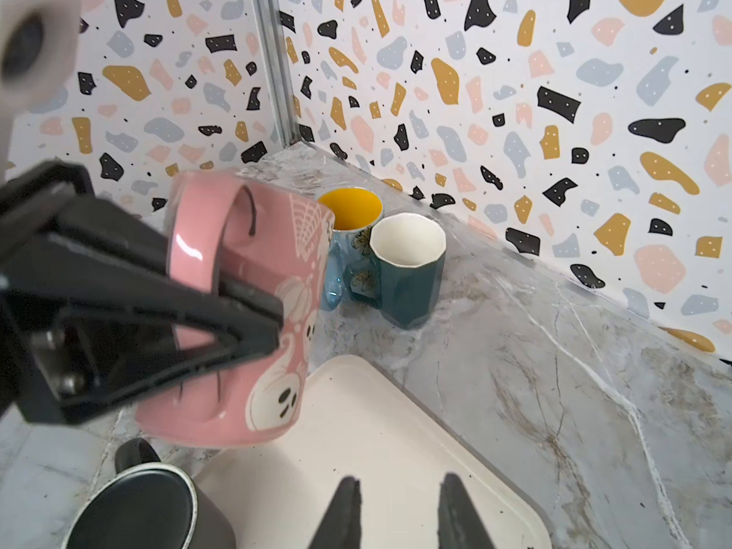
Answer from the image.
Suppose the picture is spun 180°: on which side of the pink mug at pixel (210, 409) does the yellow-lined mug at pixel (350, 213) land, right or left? Left
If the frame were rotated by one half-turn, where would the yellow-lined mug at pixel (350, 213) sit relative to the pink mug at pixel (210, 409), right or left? Left
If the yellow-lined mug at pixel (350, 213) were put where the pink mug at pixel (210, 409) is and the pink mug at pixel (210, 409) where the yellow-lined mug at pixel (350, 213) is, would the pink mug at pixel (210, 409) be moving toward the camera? No
